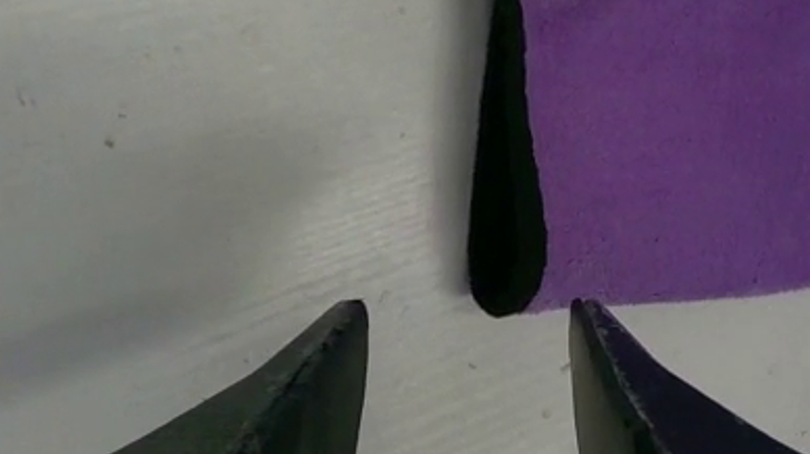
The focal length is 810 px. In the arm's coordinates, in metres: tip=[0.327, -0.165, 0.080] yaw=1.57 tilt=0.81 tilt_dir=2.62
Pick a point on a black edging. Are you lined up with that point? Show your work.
Black edging: pixel (509, 234)
Where the gripper would land if lowered straight down: (351, 228)
Offset right in the image: about 0.040 m
Offset up in the image: about -0.003 m
Image right, in the arm's axes = (cos(yaw), sin(yaw)) = (cos(1.57), sin(1.57)) = (0.001, 1.000)
Image up, in the arm's axes = (-sin(yaw), cos(yaw)) = (-1.000, 0.001)
Move = offset right * image right + offset up * image up = 0.040 * (0.001, 1.000) + (-0.003) * (-1.000, 0.001) = (0.003, 0.040) m
Target = tip + move = (0.327, -0.165) + (0.003, 0.040) = (0.330, -0.125) m
Distance to move = sqrt(0.003^2 + 0.040^2) = 0.040 m
Lined up (within 0.02 m)? 0.040 >= 0.02, so no
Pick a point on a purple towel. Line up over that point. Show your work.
Purple towel: pixel (748, 94)
Where the gripper would land if lowered straight down: (351, 228)
Offset right in the image: about 0.130 m
Offset up in the image: about 0.032 m
Image right, in the arm's axes = (cos(yaw), sin(yaw)) = (cos(1.57), sin(1.57)) = (0.001, 1.000)
Image up, in the arm's axes = (-sin(yaw), cos(yaw)) = (-1.000, 0.001)
Move = offset right * image right + offset up * image up = 0.130 * (0.001, 1.000) + 0.032 * (-1.000, 0.001) = (-0.032, 0.130) m
Target = tip + move = (0.327, -0.165) + (-0.032, 0.130) = (0.295, -0.035) m
Distance to move = sqrt((-0.032)^2 + 0.130^2) = 0.134 m
Lined up before the move (within 0.02 m)? 0.134 >= 0.02, so no
